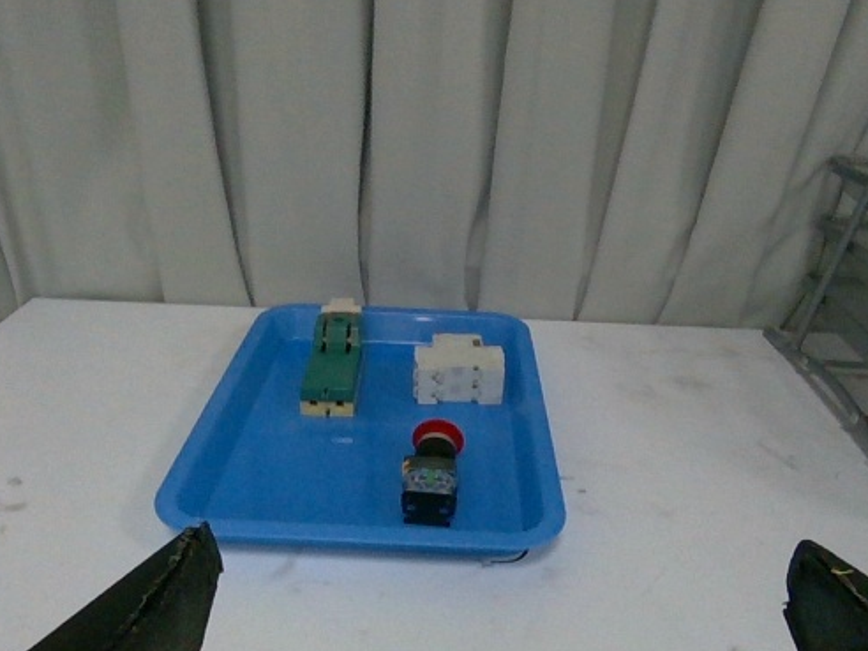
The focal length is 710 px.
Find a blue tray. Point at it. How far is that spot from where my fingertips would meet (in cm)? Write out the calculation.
Where the fingertips would meet: pixel (490, 534), depth ≈ 10.2 cm
Blue tray: pixel (270, 484), depth ≈ 50.9 cm
Ahead = object depth - fingertip depth = 50.9 - 10.2 = 40.7 cm
Right of the fingertips ≈ -12.2 cm
Down from the fingertips ≈ 4.9 cm
Distance = sqrt(ahead^2 + right^2 + down^2) = sqrt(40.7^2 + (-12.2)^2 + 4.9^2) = 42.8 cm
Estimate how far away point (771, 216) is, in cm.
66.7
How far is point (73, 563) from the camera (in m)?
0.439
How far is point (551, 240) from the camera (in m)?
0.692
